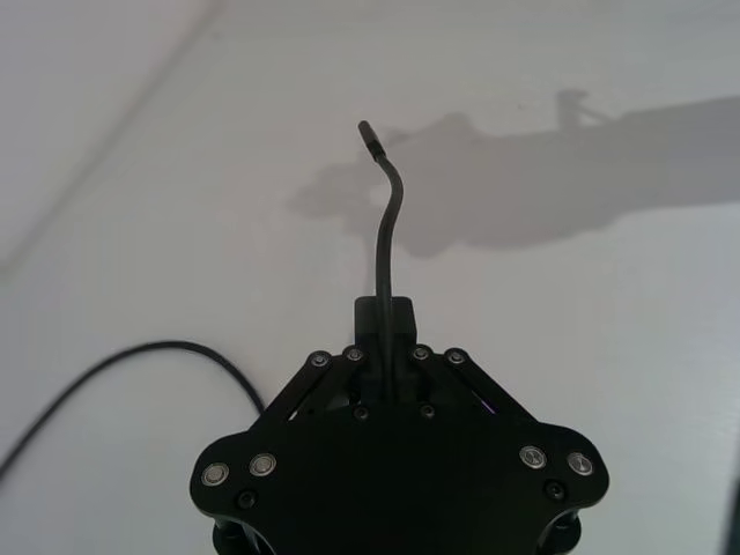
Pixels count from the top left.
Which of the spot at pixel (x=539, y=318) and the spot at pixel (x=332, y=370) is at the greater distance from the camera?
A) the spot at pixel (x=332, y=370) B) the spot at pixel (x=539, y=318)
B
is the spot at pixel (x=68, y=356) more distant from the lens than the spot at pixel (x=438, y=414)
A) No B) Yes
B
Depth estimate for the spot at pixel (x=338, y=394), please.
A) 3.0 in B) 16.8 in C) 5.3 in D) 9.5 in
C
Guess how far the spot at pixel (x=184, y=531) is from the lens.
A) 5.8 in B) 8.8 in
B
